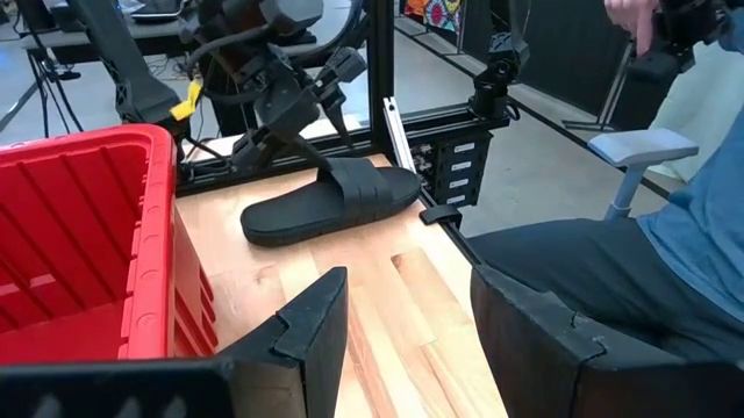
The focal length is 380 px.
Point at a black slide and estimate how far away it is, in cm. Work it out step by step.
Location: (357, 193)
Edges: (241, 219), (414, 173)
Size in the image = √((414 - 241)² + (219 - 173)²) = 179 px
Real size ≈ 26.6 cm
Depth = focal length · real size / size in the image = 380 · 26.6 / 179 = 56.5 cm
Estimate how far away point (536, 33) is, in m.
2.864
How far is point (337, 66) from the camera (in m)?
0.393
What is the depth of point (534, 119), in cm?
270.7
